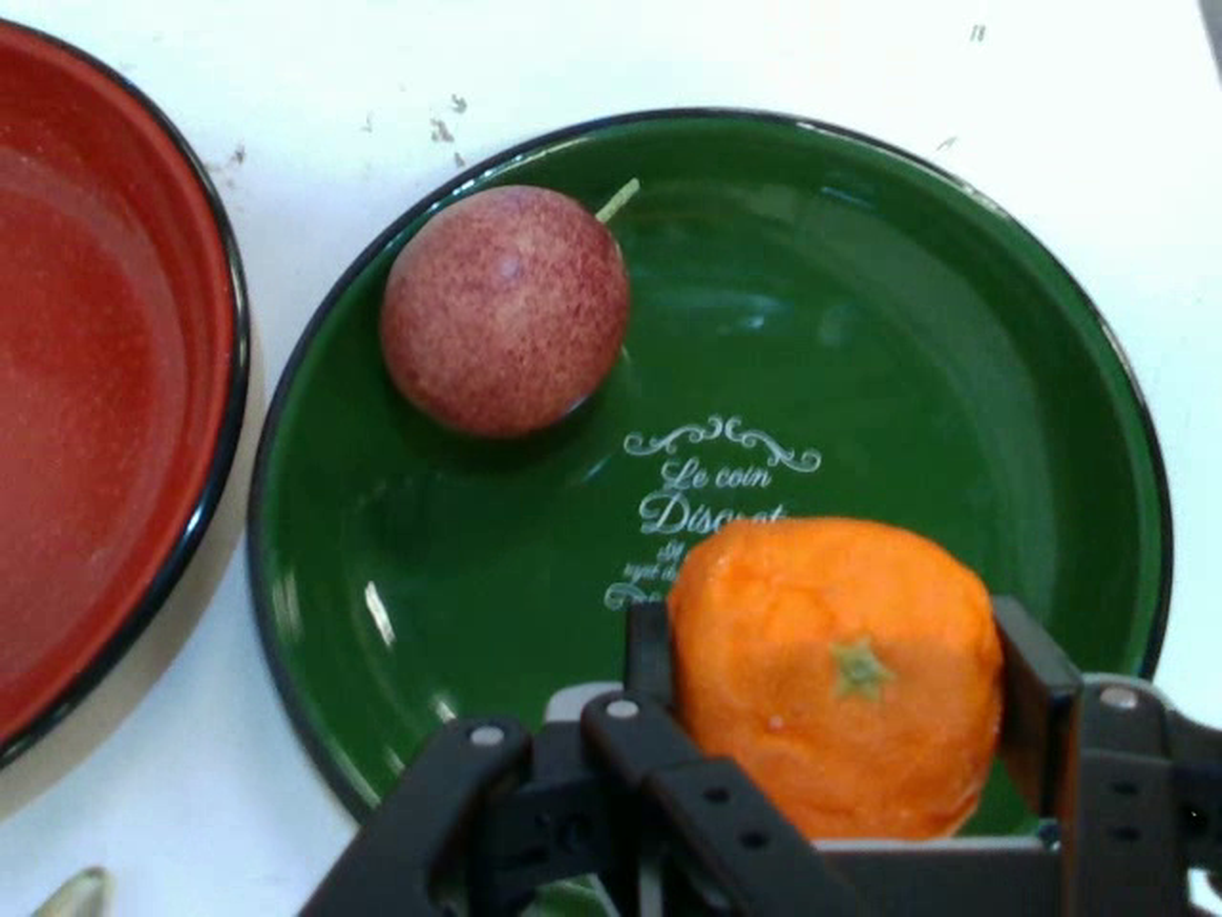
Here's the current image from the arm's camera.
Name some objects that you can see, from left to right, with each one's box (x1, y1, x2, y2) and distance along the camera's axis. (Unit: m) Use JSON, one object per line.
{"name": "red plate", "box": [0, 23, 248, 764], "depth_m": 0.333}
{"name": "green plate", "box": [248, 109, 1170, 816], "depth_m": 0.326}

